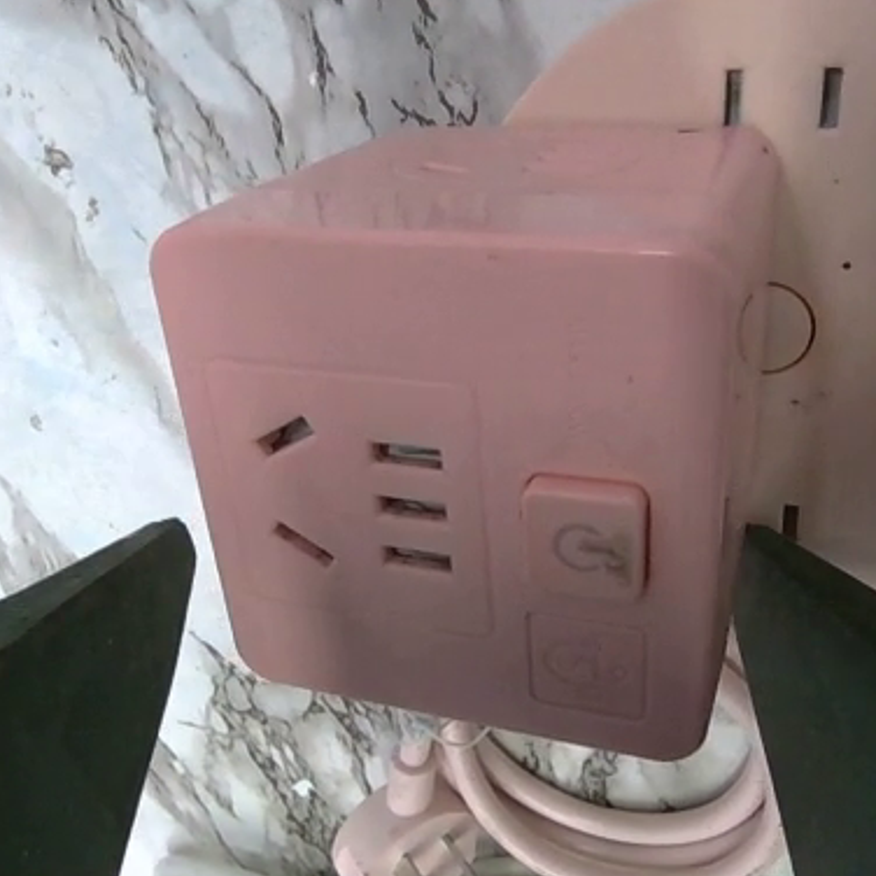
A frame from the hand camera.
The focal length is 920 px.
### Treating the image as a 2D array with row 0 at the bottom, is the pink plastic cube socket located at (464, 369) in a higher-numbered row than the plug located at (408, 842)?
yes

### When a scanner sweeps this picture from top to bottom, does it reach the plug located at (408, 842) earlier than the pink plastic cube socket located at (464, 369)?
no

